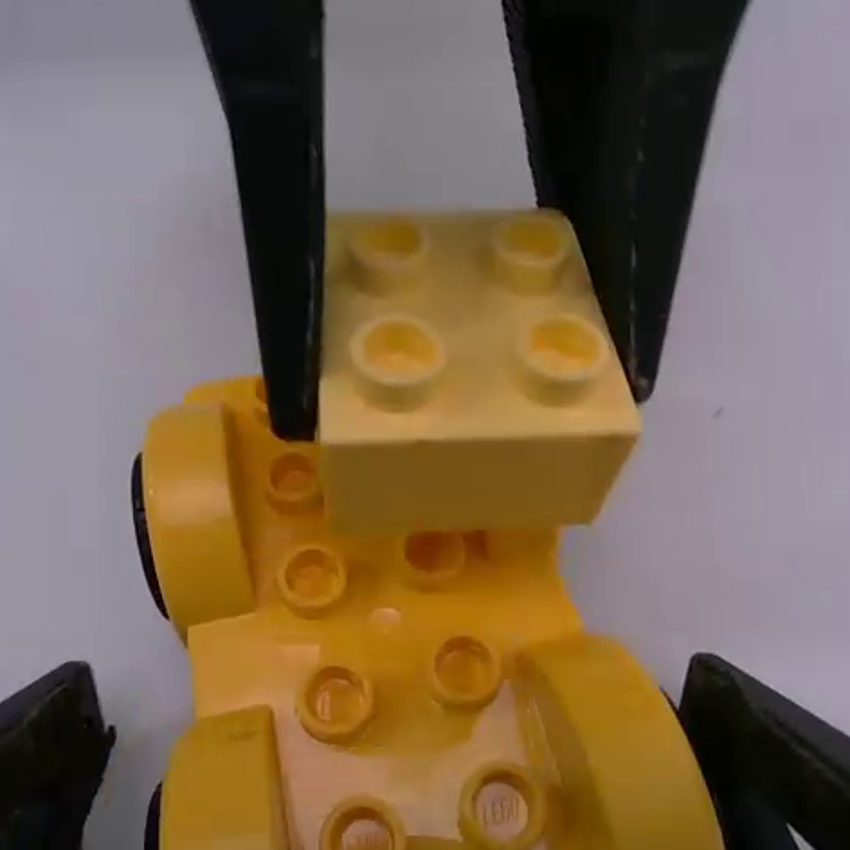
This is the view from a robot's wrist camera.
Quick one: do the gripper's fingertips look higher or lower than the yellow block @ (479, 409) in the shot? lower
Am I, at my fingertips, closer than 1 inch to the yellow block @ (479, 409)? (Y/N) N
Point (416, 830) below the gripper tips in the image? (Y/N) Y
